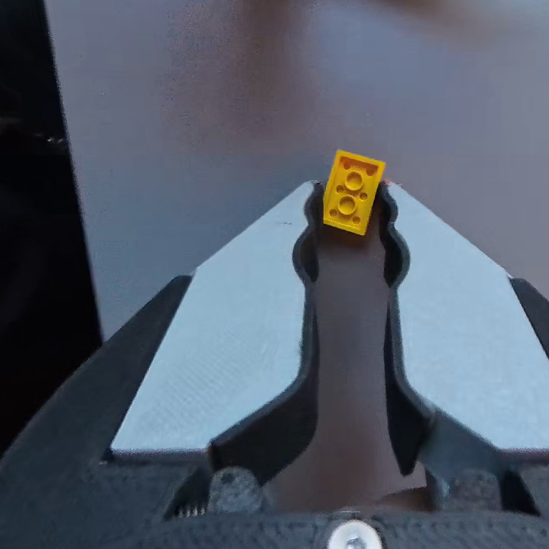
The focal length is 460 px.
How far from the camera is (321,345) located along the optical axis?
0.516 ft

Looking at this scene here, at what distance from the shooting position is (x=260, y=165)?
0.16 meters

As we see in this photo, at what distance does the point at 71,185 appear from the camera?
31.2cm

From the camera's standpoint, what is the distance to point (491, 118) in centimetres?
14.1

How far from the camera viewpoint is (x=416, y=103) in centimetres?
14.7

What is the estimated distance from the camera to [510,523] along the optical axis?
5.1 cm

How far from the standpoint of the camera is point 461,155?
0.472 feet

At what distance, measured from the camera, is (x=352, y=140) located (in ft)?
0.50

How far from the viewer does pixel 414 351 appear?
0.08 m

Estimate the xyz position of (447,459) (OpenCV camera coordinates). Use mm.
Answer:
(27, 28, 71)
